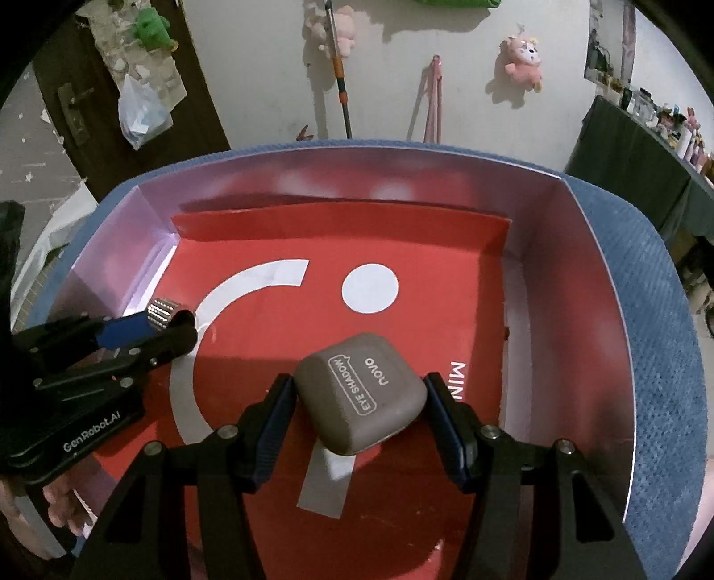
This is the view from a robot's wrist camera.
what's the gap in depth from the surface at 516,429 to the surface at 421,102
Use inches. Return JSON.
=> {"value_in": 31.7}
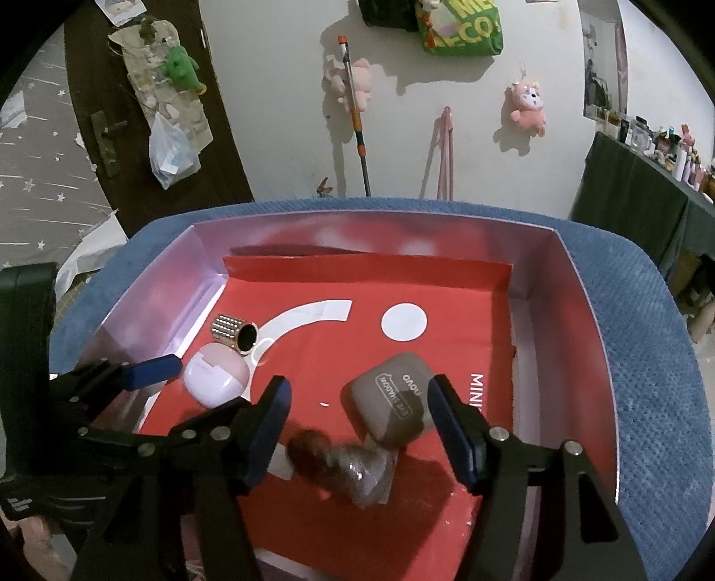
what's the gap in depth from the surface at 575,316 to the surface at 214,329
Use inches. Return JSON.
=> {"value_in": 3.2}
